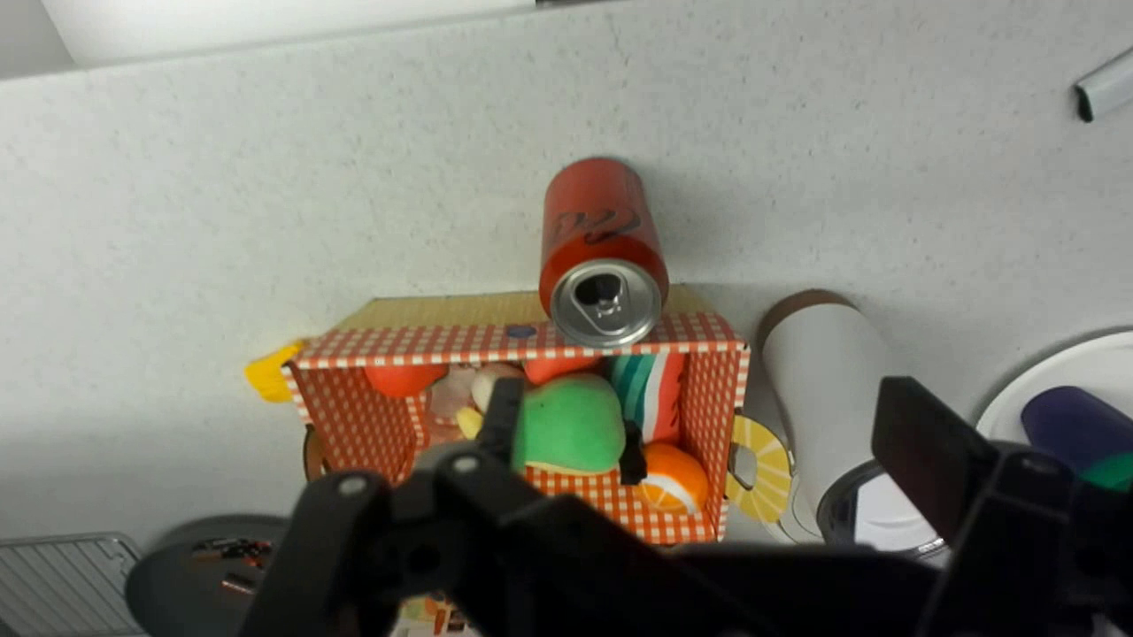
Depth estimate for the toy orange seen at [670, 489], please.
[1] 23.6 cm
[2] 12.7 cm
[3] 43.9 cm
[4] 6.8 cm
3
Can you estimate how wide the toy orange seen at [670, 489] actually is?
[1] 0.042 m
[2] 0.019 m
1
